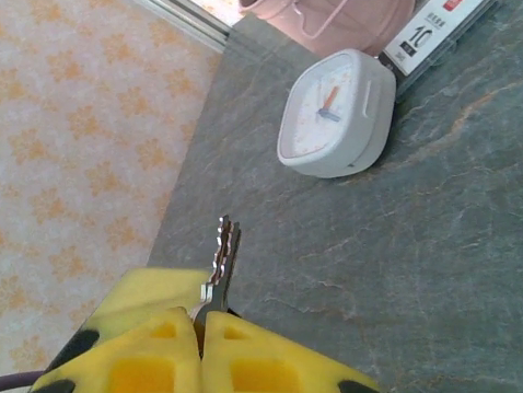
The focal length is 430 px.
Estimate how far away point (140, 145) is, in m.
0.727
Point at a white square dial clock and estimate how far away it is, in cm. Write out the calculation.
Pixel: (337, 115)
Opposite edges: (323, 178), (352, 51)
Apparent size = √((352 - 323)² + (178 - 51)²) = 130 px
Physical size ≈ 9.7 cm
Distance from the camera = focal length · physical size / apparent size = 430 · 9.7 / 130 = 32.1 cm
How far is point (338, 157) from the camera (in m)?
0.299
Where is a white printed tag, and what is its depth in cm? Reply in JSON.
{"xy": [454, 1], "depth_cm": 29.6}
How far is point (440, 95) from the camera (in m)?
0.289
